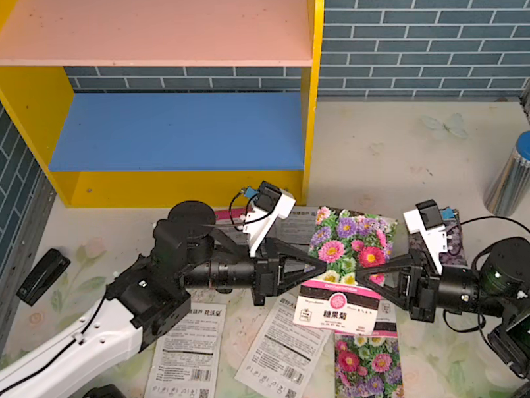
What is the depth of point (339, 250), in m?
0.66
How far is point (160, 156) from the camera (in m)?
0.93
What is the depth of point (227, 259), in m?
0.62
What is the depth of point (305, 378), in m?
0.82
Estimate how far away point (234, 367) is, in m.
0.83
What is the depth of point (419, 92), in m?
1.27
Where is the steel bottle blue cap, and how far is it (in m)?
(523, 167), 0.901 m
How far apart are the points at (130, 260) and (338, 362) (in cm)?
43.8
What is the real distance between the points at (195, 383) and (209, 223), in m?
0.40
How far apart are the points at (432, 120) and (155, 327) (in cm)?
87.3
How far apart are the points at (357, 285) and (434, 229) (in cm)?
13.2
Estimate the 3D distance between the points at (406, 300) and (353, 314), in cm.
8.0
